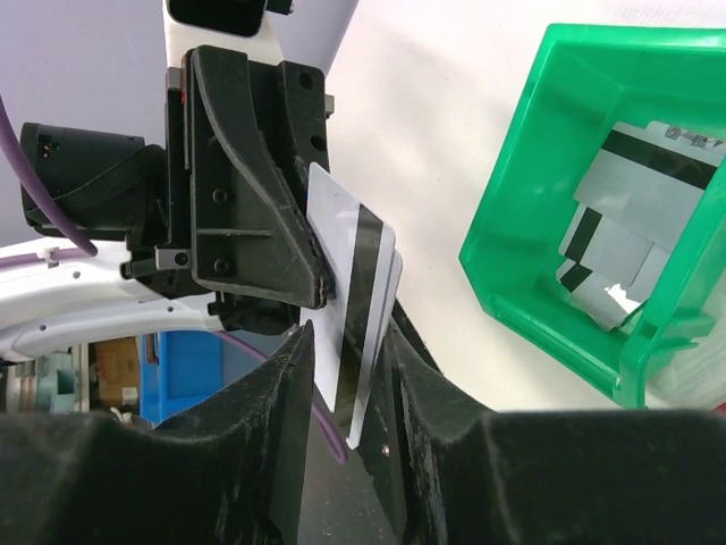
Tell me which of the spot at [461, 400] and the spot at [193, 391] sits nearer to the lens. the spot at [461, 400]
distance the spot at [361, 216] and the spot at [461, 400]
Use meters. 0.064 m
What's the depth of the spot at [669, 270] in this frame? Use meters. 0.189 m
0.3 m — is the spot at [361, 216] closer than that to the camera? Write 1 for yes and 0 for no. 1
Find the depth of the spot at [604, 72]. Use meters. 0.255 m
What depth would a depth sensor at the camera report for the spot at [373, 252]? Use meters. 0.125 m
